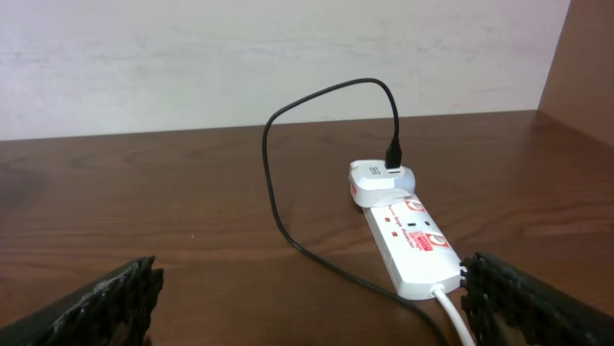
If you stood where the camera is, facing the same way, which way, right or left, would you turn your head to look straight at the socket at column 408, row 235? -> right
Viewing the camera frame correctly, on which side of the gripper is the charger at column 382, row 183, right or left? -> right
Would a gripper entering from the right border of the photo reach the socket at column 408, row 235 sooner than one entering from the left border? -> yes
For the charger at column 382, row 183 to switch to the other side of the gripper, must it move right or left in the camera's view? -> left
